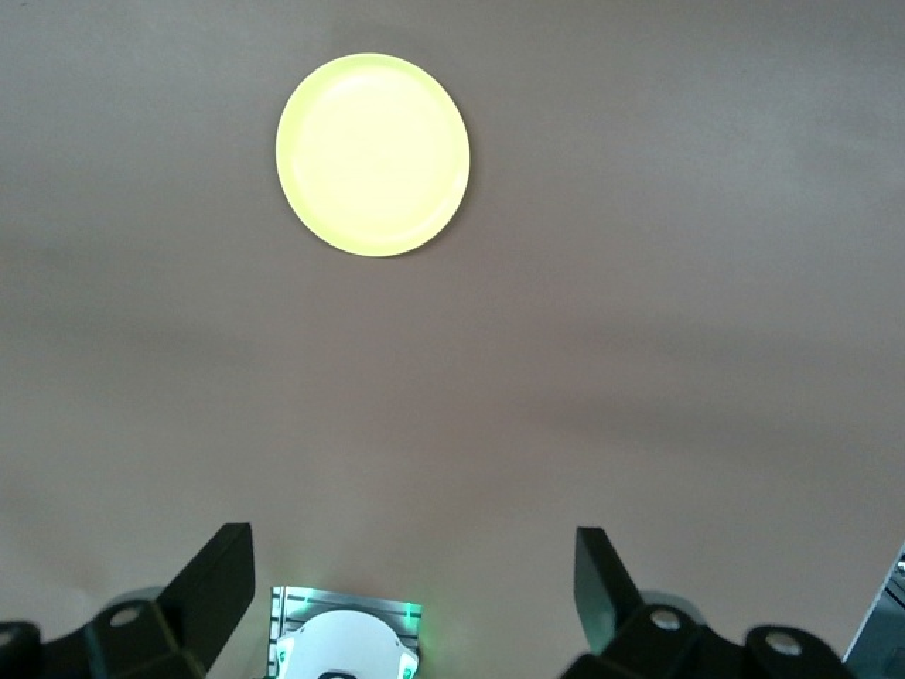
(1) Grasp planning: width of the yellow plate at (372,137)? Roughly is fine.
Solution: 185 mm
